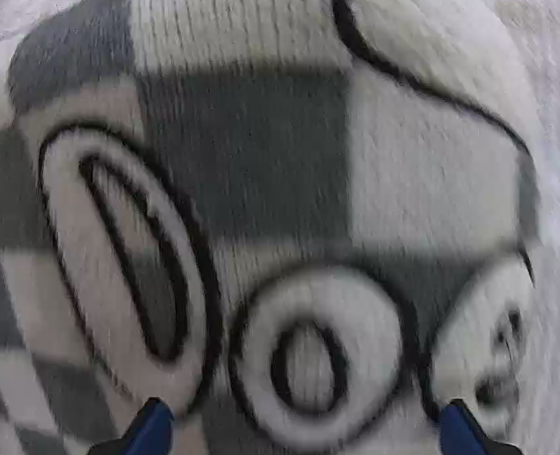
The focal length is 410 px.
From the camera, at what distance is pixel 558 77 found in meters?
0.159

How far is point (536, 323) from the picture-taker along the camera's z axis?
16.4 cm

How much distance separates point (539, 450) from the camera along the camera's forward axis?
163 mm

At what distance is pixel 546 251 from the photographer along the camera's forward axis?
162 mm

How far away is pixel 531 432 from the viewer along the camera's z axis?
16.4 centimetres

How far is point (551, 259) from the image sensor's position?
161 millimetres

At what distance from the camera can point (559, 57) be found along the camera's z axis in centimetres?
15.7

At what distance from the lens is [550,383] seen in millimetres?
163
